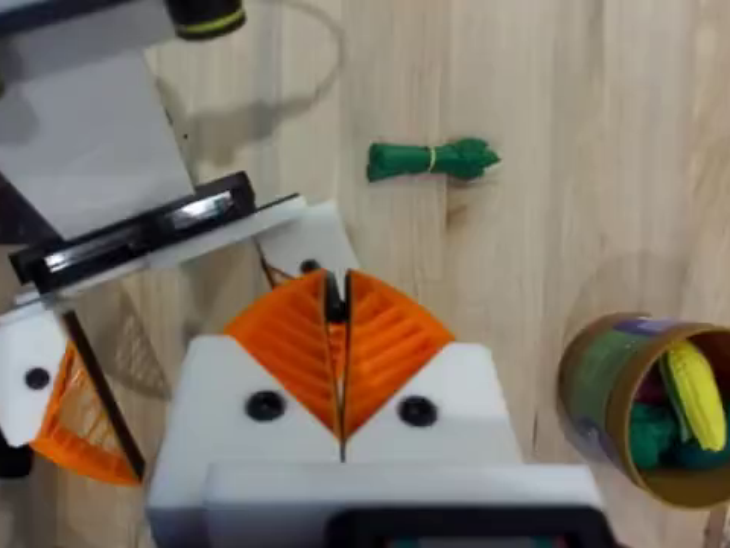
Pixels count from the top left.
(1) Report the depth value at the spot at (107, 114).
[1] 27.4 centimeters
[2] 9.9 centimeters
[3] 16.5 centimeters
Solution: 3
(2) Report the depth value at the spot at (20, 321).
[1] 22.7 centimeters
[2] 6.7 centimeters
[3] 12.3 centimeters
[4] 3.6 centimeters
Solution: 1
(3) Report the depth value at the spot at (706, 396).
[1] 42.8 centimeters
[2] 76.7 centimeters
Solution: 1
